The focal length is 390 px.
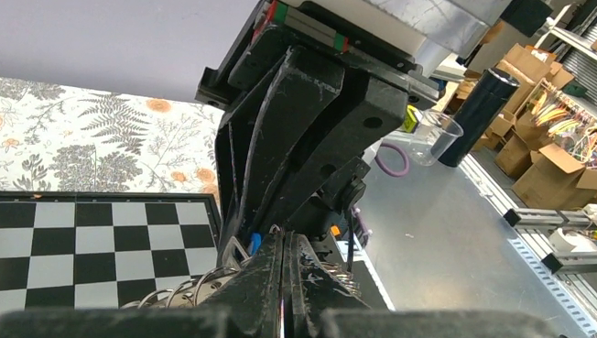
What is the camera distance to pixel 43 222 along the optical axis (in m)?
0.388

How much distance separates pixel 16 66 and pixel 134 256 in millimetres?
406

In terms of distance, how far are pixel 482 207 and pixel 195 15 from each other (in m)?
0.633

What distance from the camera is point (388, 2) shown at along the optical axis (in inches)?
3.94

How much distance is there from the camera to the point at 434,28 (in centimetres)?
10.3

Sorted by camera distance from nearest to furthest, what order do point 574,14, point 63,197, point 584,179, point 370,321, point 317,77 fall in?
point 370,321 < point 317,77 < point 63,197 < point 584,179 < point 574,14

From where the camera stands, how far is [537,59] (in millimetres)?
3305

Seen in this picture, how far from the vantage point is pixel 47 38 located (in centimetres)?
58.4

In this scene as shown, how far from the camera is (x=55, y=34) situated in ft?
1.918

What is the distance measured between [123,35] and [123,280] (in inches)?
16.24

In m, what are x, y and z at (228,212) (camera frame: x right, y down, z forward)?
(-0.037, 0.023, 0.207)

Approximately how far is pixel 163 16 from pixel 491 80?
1.959 ft

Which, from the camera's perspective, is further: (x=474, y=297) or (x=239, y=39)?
(x=474, y=297)

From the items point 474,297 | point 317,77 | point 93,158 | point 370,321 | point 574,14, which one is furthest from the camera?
point 574,14

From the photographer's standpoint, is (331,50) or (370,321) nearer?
(370,321)

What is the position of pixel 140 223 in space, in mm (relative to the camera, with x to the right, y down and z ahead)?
(-175, 61, 430)

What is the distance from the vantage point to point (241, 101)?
0.593ft

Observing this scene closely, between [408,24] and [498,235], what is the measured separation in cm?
72.3

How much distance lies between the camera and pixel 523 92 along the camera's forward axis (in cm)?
334.4

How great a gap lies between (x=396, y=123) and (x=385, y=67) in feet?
0.075

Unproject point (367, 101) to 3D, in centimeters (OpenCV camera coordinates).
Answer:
(2.4, -2.4, 14.1)

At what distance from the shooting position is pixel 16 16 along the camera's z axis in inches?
21.83

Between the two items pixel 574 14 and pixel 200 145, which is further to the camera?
pixel 574 14
